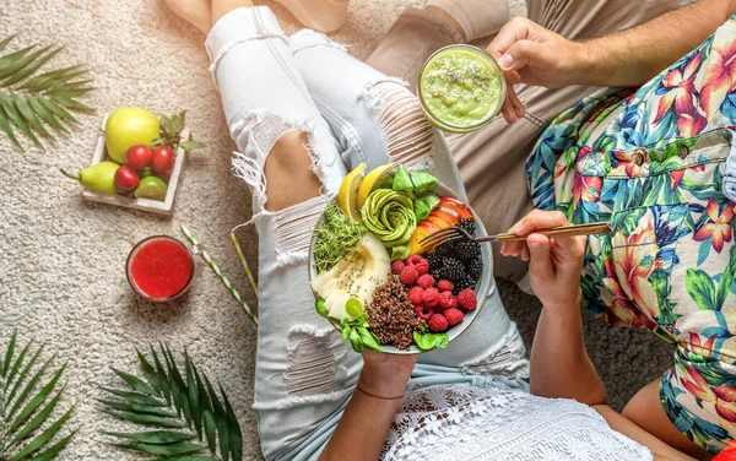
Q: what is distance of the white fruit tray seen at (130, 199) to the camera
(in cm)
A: 127.6
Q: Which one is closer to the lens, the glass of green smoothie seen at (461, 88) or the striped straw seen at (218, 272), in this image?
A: glass of green smoothie
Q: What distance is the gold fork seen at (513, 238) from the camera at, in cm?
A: 93.3
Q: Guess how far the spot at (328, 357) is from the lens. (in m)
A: 1.076
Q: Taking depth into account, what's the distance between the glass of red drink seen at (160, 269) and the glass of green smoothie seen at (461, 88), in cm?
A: 49.5
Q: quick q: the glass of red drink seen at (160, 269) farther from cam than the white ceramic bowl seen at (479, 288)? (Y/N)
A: Y
